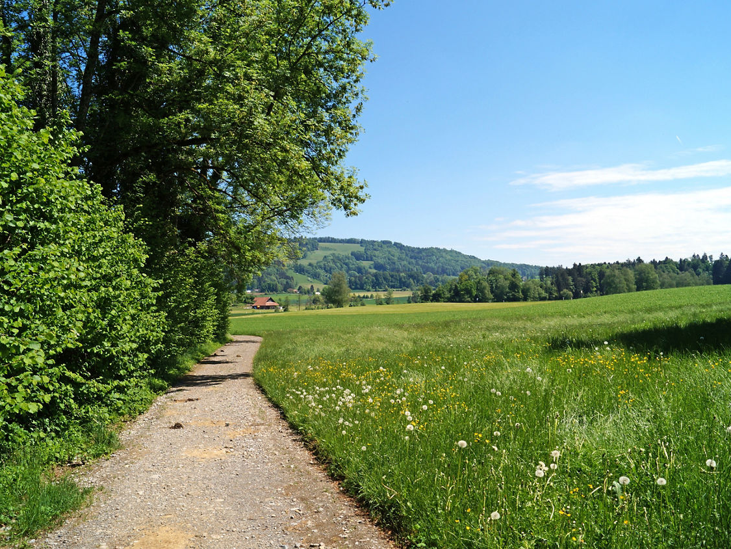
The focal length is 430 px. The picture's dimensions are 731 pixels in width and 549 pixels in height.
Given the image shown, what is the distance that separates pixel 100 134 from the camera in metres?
13.5

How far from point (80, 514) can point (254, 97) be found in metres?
11.6

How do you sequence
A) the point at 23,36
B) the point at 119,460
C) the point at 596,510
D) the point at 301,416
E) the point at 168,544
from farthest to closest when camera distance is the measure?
the point at 23,36
the point at 301,416
the point at 119,460
the point at 168,544
the point at 596,510

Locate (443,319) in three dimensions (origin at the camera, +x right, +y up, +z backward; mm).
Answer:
(10418, -5909, -56341)

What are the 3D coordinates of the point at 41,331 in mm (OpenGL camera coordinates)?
(-4186, -736, -5728)

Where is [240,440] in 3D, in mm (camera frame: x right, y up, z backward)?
(-2275, -3029, -7910)

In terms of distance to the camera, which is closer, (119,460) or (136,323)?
(119,460)

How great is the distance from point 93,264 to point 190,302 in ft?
31.0

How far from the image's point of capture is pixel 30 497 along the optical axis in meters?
5.09

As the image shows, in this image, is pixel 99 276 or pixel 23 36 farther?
pixel 23 36

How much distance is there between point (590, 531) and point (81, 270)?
770 cm

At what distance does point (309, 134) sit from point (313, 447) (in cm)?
1272

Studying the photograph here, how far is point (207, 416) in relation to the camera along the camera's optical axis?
9840mm

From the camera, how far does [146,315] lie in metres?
9.95

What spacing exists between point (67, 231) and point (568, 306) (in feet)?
193

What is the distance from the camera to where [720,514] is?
10.4ft

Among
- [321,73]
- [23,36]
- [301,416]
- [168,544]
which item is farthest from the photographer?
[321,73]

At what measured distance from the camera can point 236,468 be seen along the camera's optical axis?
6.53 m

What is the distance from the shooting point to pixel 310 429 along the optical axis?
777cm

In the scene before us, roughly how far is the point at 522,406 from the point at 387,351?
9521 mm

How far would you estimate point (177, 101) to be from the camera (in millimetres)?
14217

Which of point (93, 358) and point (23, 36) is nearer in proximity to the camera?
point (93, 358)

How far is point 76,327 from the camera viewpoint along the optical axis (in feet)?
22.0
